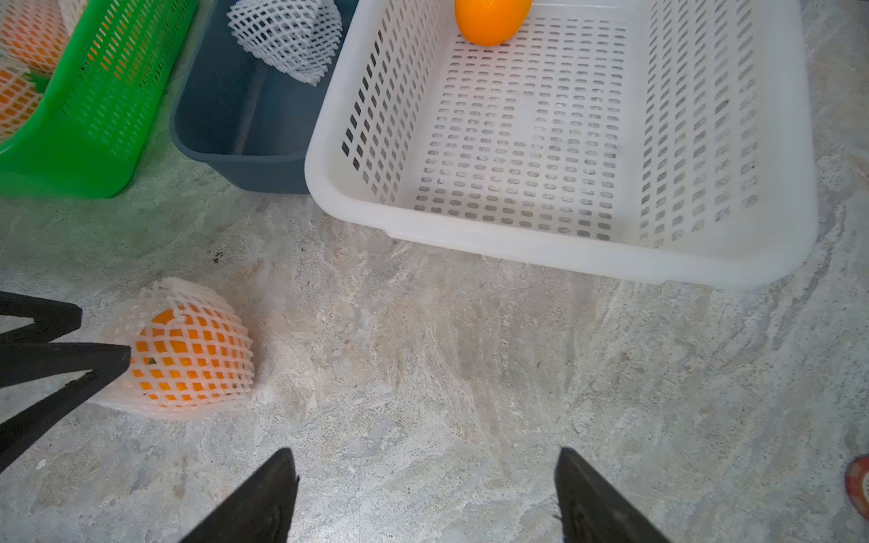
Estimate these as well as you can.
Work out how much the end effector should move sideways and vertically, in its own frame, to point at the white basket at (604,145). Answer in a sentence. Shift 6.5 inches right and 2.8 inches up.
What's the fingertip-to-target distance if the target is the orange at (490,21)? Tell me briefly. 14.0 inches, roughly.
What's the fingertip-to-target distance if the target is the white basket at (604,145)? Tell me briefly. 11.8 inches, roughly.
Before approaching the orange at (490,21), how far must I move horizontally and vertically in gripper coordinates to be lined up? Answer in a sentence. The gripper should go 2.5 inches right and 6.7 inches up.
